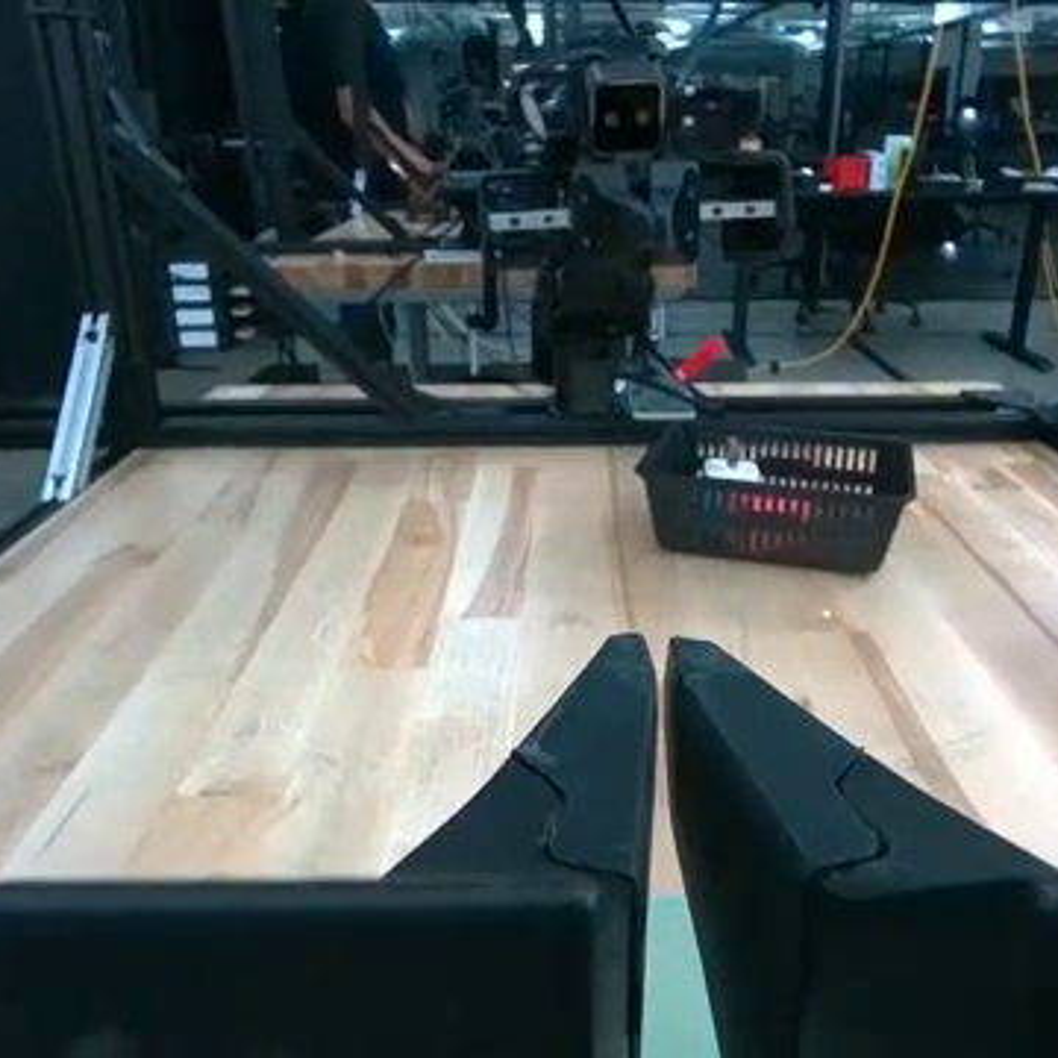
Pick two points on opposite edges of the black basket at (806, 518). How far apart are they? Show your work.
Actual span ≈ 14.1 cm
Edge pixels: (646, 481), (900, 509)
Apparent span = √((900 - 646)² + (509 - 481)²) = 256 px
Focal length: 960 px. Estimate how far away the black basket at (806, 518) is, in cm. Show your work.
Distance = focal length · actual span / apparent span = 960 · 14.1 / 256 = 52.9 cm
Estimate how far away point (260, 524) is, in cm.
61.2
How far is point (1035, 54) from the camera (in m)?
4.205
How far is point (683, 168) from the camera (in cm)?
62.0
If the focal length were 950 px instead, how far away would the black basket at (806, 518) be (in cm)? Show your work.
Distance = focal length · actual span / apparent span = 950 · 14.1 / 256 = 52.3 cm
